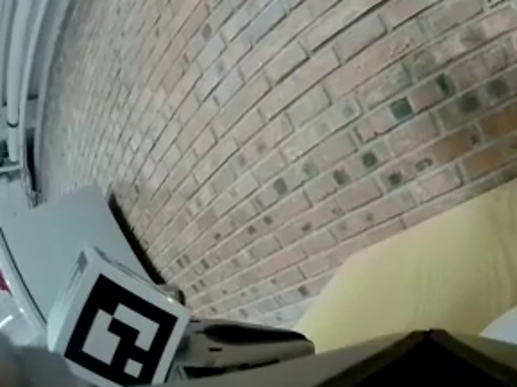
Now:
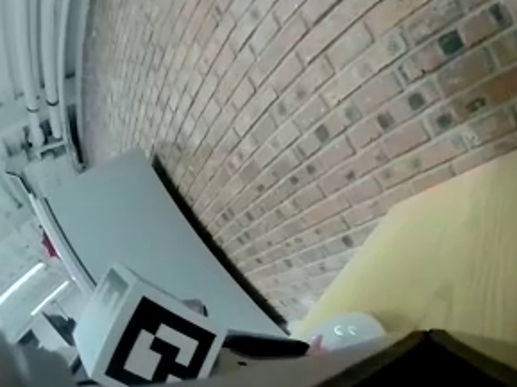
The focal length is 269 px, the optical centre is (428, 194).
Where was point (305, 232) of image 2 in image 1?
[261, 281]
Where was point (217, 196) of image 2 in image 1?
[173, 241]
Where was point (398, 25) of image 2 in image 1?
[353, 91]
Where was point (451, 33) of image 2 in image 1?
[401, 99]
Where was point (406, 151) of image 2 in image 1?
[360, 205]
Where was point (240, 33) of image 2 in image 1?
[206, 83]
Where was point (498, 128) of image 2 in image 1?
[444, 184]
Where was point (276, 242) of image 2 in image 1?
[231, 291]
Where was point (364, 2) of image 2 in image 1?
[323, 67]
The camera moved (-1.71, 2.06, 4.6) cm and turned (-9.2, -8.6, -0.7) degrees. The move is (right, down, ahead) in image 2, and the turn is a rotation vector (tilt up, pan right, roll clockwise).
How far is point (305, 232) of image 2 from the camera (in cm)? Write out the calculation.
Same point in image 1: (261, 281)
Lens distortion: too large to triangulate
Estimated depth ≈ 84.7 cm
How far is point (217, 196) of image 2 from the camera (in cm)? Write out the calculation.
Same point in image 1: (173, 241)
Lens distortion: too large to triangulate
Estimated depth ≈ 92.5 cm
